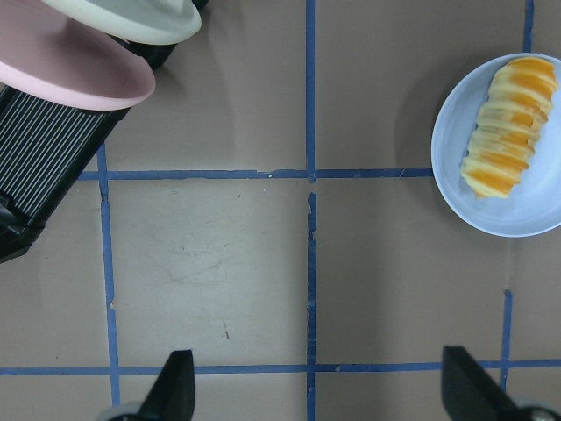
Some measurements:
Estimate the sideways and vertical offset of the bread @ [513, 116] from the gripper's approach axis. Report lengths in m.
0.224 metres right, 0.127 metres up
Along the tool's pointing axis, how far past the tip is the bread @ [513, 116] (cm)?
Around 27.9 centimetres
